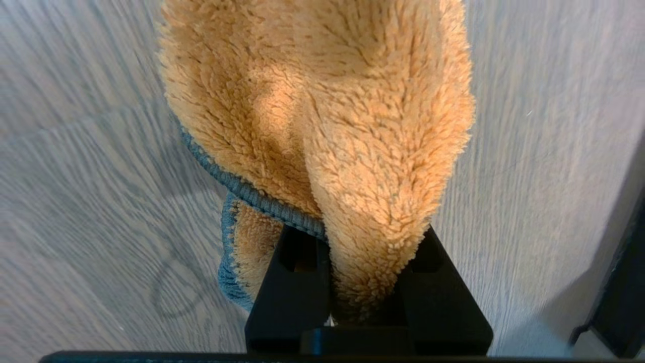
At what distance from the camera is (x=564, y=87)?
0.24 metres

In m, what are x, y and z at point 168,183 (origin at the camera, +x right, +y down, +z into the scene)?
(-0.106, 0.002, 0.221)

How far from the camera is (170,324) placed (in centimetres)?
29.2

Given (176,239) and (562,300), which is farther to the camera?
(562,300)

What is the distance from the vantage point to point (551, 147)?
0.879 feet

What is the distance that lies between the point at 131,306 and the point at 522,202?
0.36 metres

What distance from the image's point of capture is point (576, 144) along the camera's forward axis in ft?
0.89

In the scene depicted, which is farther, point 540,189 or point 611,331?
point 611,331

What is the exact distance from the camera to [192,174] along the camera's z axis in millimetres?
221

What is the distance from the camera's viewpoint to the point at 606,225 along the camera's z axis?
13.00 inches

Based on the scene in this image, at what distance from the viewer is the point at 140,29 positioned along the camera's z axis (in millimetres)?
174

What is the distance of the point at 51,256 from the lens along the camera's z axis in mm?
234

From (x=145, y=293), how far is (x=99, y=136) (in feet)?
0.46

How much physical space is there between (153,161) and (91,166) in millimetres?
38

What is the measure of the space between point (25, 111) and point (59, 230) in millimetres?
87

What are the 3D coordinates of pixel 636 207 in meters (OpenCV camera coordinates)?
(0.319, 0.028, 0.323)

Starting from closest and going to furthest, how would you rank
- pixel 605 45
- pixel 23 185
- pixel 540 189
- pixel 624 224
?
pixel 23 185 < pixel 605 45 < pixel 540 189 < pixel 624 224
